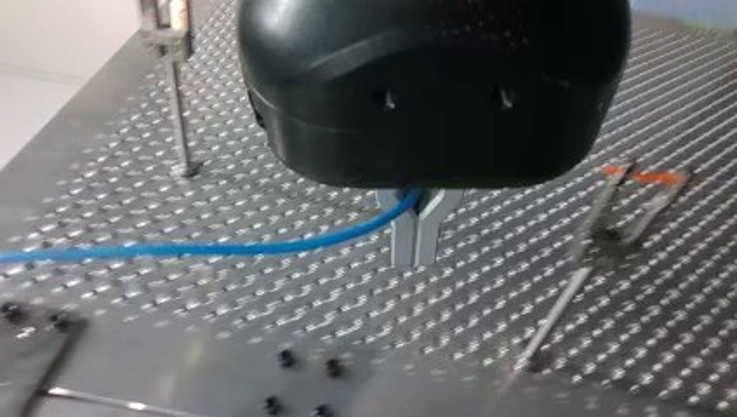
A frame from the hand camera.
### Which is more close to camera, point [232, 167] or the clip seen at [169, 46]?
clip seen at [169, 46]

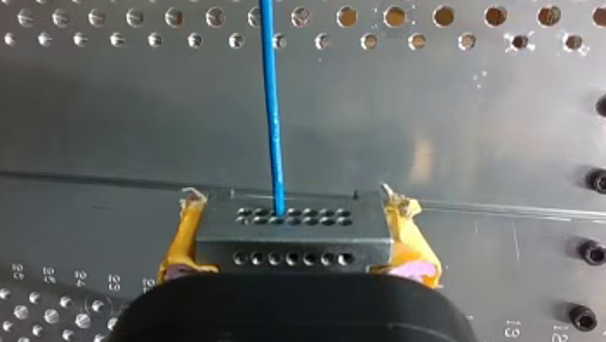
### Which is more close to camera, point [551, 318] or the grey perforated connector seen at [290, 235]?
grey perforated connector seen at [290, 235]

